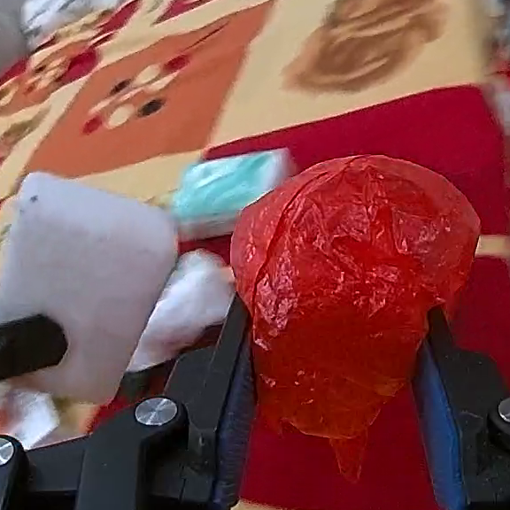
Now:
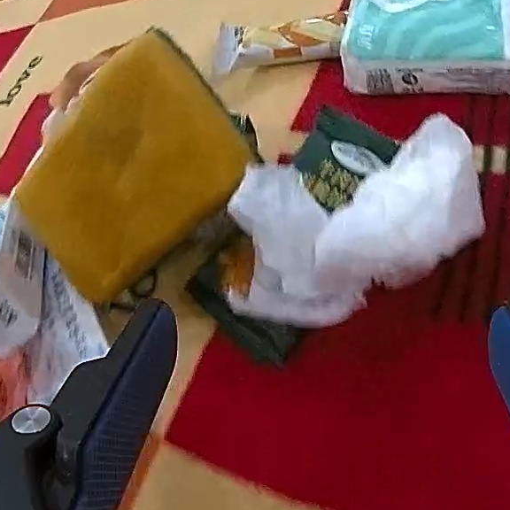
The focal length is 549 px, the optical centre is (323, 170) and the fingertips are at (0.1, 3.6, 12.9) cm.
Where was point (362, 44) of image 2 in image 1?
[180, 210]
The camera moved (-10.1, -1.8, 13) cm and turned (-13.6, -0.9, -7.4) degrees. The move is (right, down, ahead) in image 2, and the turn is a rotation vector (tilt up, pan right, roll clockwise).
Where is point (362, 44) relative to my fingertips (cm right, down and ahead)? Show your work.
Match in image 1: (180, 210)
Lens distortion: small
Without the rotation = (180, 210) rotated by (13.6, 0.9, 7.4) degrees = (192, 61)
Shift in x = 192 - 362 = -170 px
Pixels from centre = 192 - 323 = -131 px
Depth = (focal length * move right - pixels from centre * move ahead) / shift = (549 * (-10.1) - (-131) * 13) / (-170) = (-5544.9 - (-1703)) / (-170) = -3841.9 / (-170) = 22.6 cm
Right of the camera = (x - centre x) * depth / focal length = (362 - 323) * 22.6 / 549 = 1.6 cm
Down from the camera = (y - centre y) * depth / focal length = (44 - 170) * 22.6 / 549 = -5.2 cm
From the fingertips = (right, down, depth) - fingertips = (1.6, -5.2, 22.6) - (0.1, 3.6, 12.9) = (1.5, -8.8, 9.7) cm
Between the fingers? no
